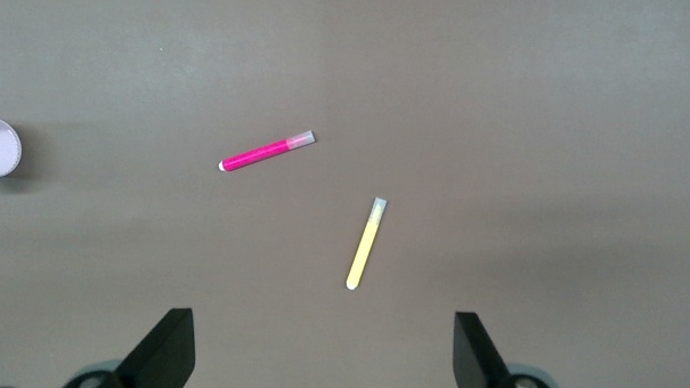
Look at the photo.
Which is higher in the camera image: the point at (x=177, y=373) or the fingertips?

The fingertips are higher in the camera image.

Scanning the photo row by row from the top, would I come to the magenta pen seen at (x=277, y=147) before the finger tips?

Yes.

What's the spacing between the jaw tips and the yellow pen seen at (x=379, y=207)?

Distance is 0.441 m.

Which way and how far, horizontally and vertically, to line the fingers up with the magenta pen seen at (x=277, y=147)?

The move is 0.093 m left and 0.026 m up.

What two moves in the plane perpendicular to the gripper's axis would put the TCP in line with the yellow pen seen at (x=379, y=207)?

Aligning the claw with the yellow pen seen at (x=379, y=207) in the end effector's frame takes 0.044 m right and 0.055 m down.

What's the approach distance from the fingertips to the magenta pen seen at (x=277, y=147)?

Roughly 0.438 m.

